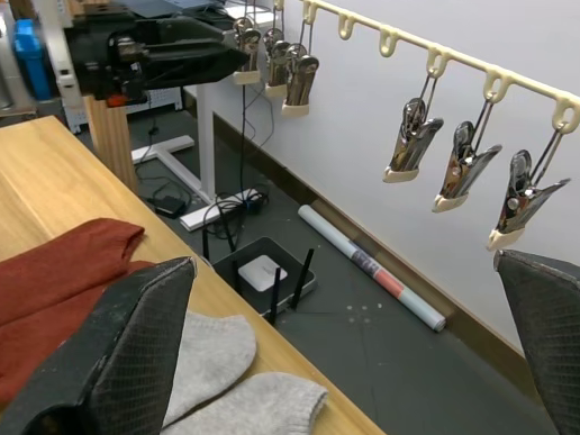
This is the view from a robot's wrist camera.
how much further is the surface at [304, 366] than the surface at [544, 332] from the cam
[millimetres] It's 287 mm deeper.
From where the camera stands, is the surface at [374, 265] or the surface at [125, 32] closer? Pretty sure it's the surface at [125, 32].
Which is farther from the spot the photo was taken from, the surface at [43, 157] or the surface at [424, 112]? The surface at [43, 157] is the more distant one.
